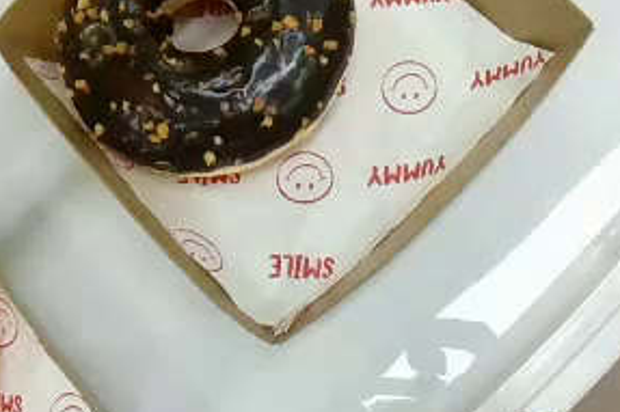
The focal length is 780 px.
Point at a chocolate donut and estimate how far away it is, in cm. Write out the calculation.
Pixel: (173, 108)
Edge pixels: (62, 55), (352, 7)
Apparent size = √((352 − 62)² + (55 − 7)²) = 294 px
Real size ≈ 8.9 cm
Distance = focal length × real size / apparent size = 780 × 8.9 / 294 = 23.6 cm
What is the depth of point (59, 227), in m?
0.259
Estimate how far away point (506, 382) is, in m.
0.205
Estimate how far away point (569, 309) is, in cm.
21.2
